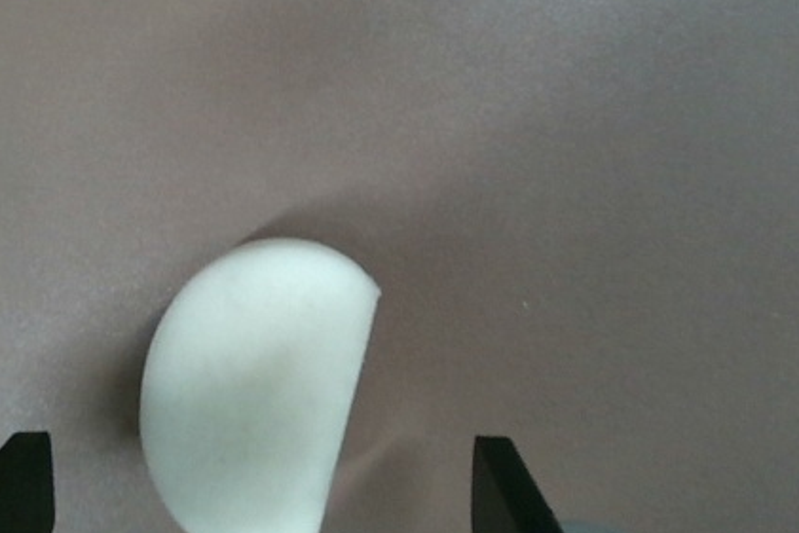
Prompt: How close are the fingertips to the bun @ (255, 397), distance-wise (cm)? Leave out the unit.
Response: 3.0

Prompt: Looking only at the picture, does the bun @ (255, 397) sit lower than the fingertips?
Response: no

